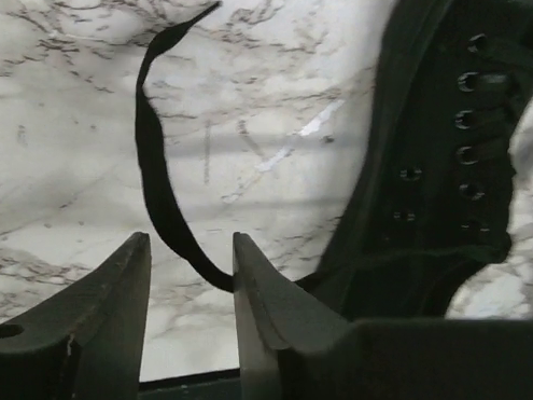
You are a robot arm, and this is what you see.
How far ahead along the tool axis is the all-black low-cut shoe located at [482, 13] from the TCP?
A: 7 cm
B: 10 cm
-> B
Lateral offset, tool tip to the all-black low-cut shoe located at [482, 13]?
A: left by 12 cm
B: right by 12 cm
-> B
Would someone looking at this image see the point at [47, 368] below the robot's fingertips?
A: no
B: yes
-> B
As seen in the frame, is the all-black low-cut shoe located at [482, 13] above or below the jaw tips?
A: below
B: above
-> B
